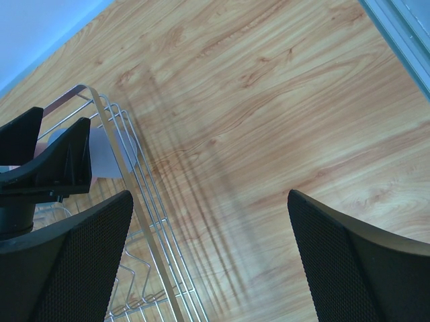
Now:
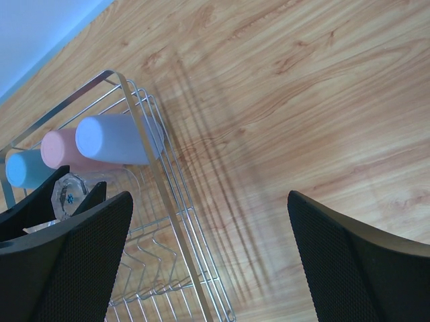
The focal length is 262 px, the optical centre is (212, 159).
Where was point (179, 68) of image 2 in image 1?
[152, 85]
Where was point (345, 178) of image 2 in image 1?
[310, 182]
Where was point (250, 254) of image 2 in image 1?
[225, 263]
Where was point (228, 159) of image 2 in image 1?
[200, 170]
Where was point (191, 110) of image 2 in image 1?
[164, 123]
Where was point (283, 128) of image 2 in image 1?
[251, 137]
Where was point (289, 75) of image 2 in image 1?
[255, 88]
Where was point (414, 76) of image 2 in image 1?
[363, 86]
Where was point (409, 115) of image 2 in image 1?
[362, 121]
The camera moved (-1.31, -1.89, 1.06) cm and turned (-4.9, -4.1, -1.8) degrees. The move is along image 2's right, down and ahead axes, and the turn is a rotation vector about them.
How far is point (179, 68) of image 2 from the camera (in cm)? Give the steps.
In image 1: (152, 85)
Lens distortion: small
Corrected for the turn = (152, 85) rotated by (4.9, 4.1, 1.8) degrees = (173, 60)
Shift in y = 60 − 68 = -8 px, too small to triangulate
Depth by eye ≈ 42.3 cm
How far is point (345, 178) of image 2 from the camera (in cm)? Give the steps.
In image 1: (310, 182)
Lens distortion: small
Corrected for the turn = (310, 182) rotated by (4.9, 4.1, 1.8) degrees = (331, 163)
Shift in y = 163 − 178 = -15 px
Pixels from centre = 163 − 159 = 4 px
Depth = (focal length × move down − pixels from centre × move ahead) / shift = (262 × (-1.89) − 4 × 1.06) / (-15) = (-495.18 − 4.24) / (-15) = -499.42 / (-15) = 33.3 cm
